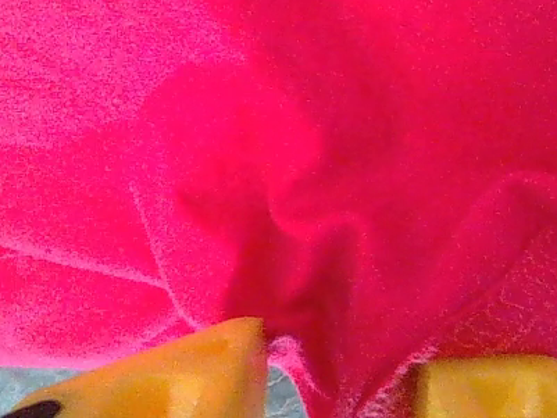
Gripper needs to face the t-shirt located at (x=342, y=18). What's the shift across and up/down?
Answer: The in-plane displacement between the gripper axis and the t-shirt located at (x=342, y=18) amounts to 0 cm to the right and 5 cm up.
